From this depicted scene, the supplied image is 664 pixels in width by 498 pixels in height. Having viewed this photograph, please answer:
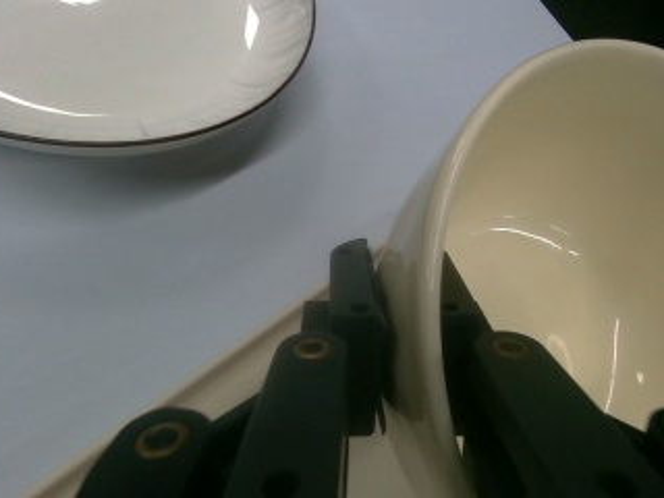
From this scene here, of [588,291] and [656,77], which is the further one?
[588,291]

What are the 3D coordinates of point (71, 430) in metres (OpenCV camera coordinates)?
(-0.076, 0.053, 0.133)

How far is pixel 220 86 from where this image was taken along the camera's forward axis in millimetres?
189

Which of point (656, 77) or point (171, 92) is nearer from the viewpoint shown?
point (656, 77)

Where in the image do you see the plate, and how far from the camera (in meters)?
(90, 71), 0.174 meters

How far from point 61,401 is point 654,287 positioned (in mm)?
172

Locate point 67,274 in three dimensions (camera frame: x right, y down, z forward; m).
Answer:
(-0.086, 0.008, 0.148)

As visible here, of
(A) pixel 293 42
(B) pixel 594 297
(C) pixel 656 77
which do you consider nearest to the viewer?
(C) pixel 656 77

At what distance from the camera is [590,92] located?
9.7 centimetres

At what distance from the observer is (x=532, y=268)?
0.128 m

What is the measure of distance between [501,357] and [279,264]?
126 millimetres

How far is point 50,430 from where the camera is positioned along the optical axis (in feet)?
0.430

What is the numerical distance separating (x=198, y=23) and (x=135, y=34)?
27 millimetres

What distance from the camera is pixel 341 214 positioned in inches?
7.77

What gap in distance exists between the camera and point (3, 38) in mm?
165

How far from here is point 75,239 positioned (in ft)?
0.503

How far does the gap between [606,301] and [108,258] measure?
158 millimetres

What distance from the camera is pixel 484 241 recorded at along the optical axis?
0.128m

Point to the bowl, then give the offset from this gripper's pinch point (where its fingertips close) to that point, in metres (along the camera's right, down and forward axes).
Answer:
[606,227], offset (0.065, -0.014, 0.011)
